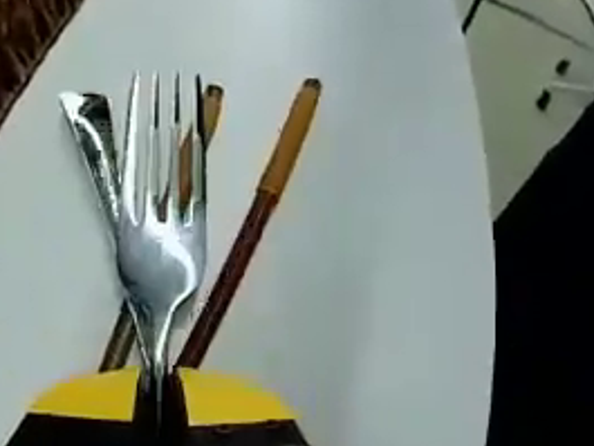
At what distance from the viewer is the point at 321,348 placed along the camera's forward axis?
15.0cm

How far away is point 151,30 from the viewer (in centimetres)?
19.0

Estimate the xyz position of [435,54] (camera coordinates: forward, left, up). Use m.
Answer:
(0.237, -0.079, 0.085)

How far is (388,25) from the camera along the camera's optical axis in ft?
0.78

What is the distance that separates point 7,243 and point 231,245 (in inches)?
2.93

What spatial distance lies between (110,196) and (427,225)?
0.12 m

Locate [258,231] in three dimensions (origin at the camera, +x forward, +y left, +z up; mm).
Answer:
(160, 13, -3)

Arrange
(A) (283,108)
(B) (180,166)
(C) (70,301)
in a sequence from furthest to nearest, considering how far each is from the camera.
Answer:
(A) (283,108)
(B) (180,166)
(C) (70,301)

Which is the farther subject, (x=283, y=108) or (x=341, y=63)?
(x=341, y=63)

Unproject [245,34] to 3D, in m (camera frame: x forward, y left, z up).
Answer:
(0.204, 0.021, 0.086)

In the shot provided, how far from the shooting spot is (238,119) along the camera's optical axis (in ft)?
0.59

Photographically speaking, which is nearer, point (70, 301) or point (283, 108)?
point (70, 301)

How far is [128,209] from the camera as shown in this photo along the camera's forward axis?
0.14 meters

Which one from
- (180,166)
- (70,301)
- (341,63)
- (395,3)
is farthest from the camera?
(395,3)

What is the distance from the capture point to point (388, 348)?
157 mm

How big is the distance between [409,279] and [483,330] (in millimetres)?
38

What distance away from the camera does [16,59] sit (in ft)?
0.48

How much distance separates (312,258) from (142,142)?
0.238 ft

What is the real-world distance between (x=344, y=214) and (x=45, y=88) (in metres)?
0.13

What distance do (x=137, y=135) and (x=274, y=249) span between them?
64mm

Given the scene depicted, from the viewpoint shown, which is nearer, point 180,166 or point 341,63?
point 180,166

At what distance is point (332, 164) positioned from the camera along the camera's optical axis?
0.604 ft

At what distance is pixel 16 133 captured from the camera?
0.15m
